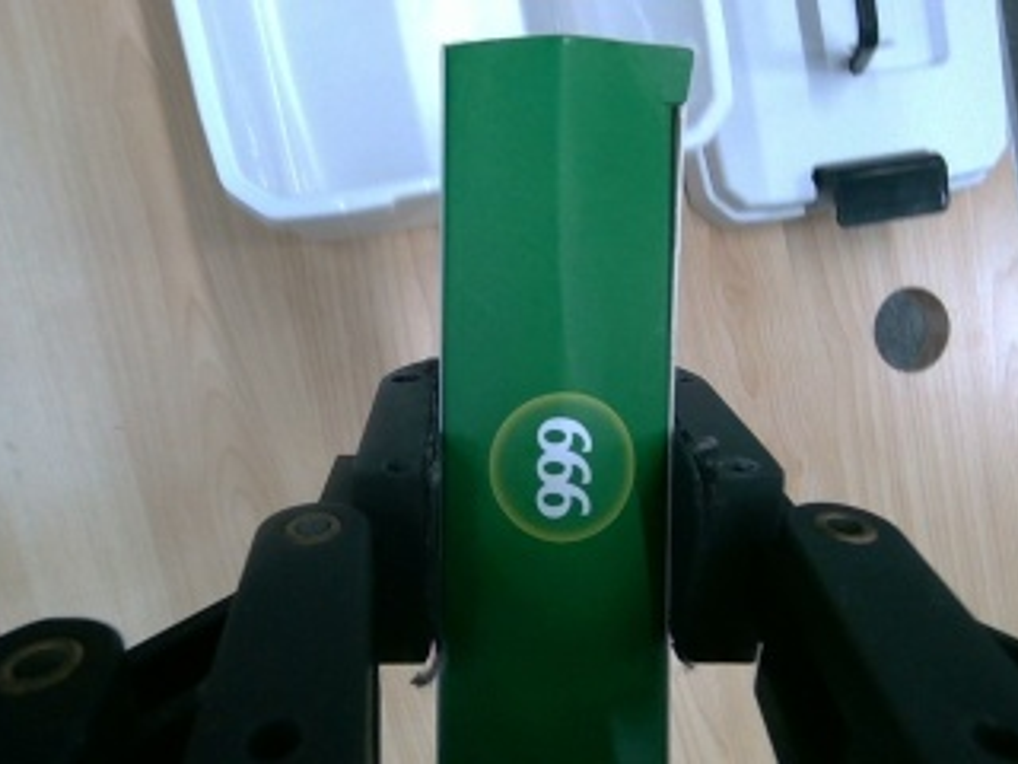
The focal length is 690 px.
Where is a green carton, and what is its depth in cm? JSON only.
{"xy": [561, 214], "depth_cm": 8.1}
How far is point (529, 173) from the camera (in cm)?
8.1
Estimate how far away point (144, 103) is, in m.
0.33
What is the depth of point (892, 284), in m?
0.40
